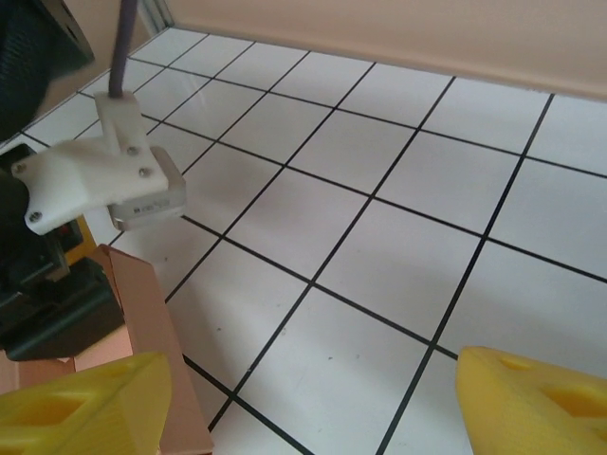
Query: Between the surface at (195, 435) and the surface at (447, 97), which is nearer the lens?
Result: surface at (195, 435)
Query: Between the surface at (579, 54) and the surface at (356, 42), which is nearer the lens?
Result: surface at (579, 54)
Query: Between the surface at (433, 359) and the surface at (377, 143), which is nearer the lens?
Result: surface at (433, 359)
